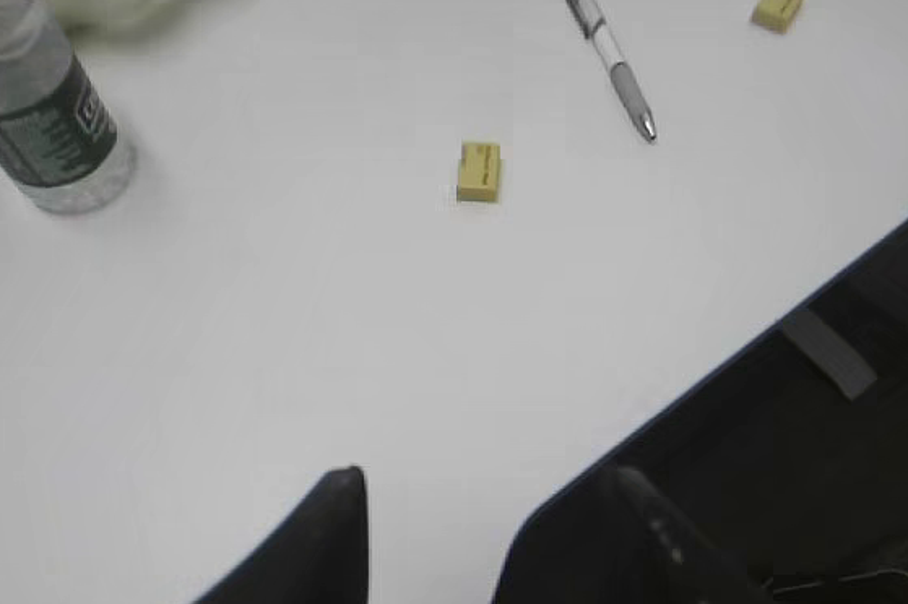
Please identify which of the pen and the bottle is closest to the gripper fingertips. Return JSON.

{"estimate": "bottle"}

